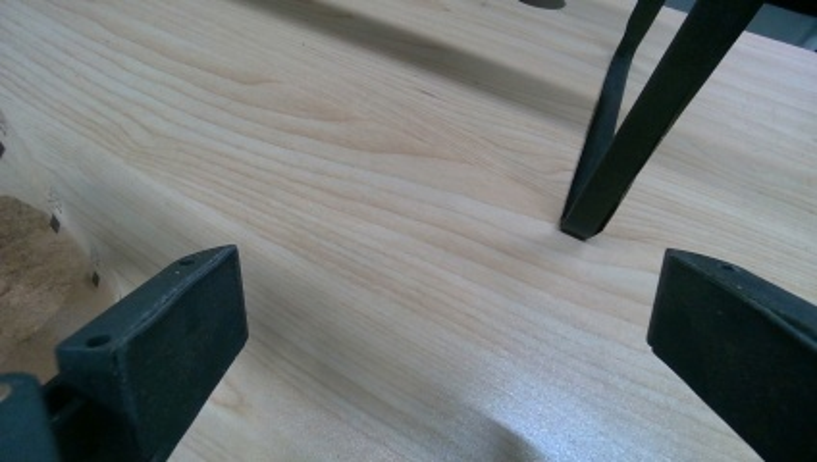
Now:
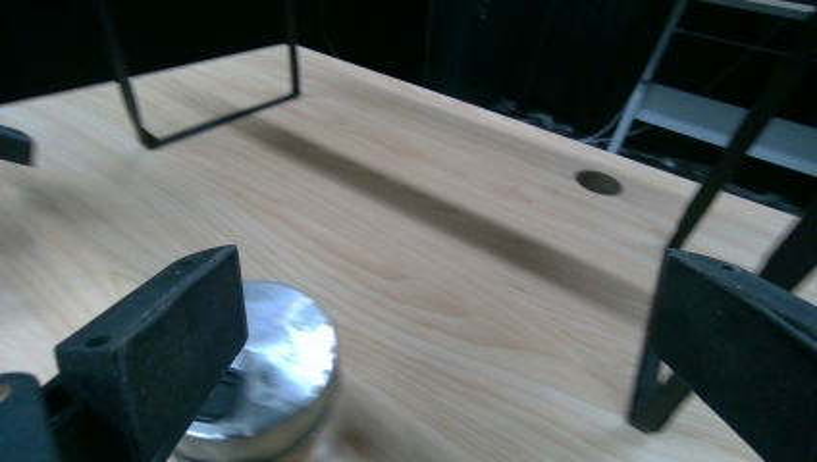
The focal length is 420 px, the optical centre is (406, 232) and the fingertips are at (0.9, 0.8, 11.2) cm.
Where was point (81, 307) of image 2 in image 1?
out of view
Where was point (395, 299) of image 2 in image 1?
[250, 104]
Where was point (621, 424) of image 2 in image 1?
[551, 232]
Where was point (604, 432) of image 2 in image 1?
[528, 241]
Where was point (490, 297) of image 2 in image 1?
[386, 101]
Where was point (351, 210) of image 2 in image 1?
[202, 11]
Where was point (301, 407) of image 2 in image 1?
out of view
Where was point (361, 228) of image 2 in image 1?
[213, 29]
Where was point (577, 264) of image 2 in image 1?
[504, 71]
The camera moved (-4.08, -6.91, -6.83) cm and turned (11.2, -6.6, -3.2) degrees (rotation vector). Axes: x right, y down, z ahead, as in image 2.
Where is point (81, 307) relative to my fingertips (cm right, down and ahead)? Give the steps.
Match in image 1: out of view, so can't triangulate
Depth ~ 25.3 cm
Right of the camera ~ -19.8 cm
Down from the camera ~ 4.6 cm
Offset = (right, down, depth) - fingertips = (-19.8, 4.6, 25.3) - (0.9, 0.8, 11.2) = (-20.7, 3.8, 14.1) cm
If I closed now, would that point be between the fingertips? no
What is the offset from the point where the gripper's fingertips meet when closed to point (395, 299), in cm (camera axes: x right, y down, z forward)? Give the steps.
Match in image 1: (250, 104)
Lens distortion: small
Without the rotation = (250, 104) rotated by (-11.2, 6.6, 3.2) degrees = (313, 186)
Shift in y = 186 - 299 = -113 px
Pixels from centre = 186 - 232 = -46 px
Depth = (focal length * move down - pixels from centre * move ahead) / shift = (420 * (-6.91) - (-46) * (-6.83)) / (-113) = (-2902.2 - 314.18) / (-113) = -3216.38 / (-113) = 28.5 cm
Right of the camera = (x - centre x) * depth / focal length = (395 - 406) * 28.5 / 420 = -0.7 cm
Down from the camera = (y - centre y) * depth / focal length = (299 - 232) * 28.5 / 420 = 4.5 cm
Offset = (right, down, depth) - fingertips = (-0.7, 4.5, 28.5) - (0.9, 0.8, 11.2) = (-1.6, 3.7, 17.3) cm
If I closed now, would that point be between the fingertips? no
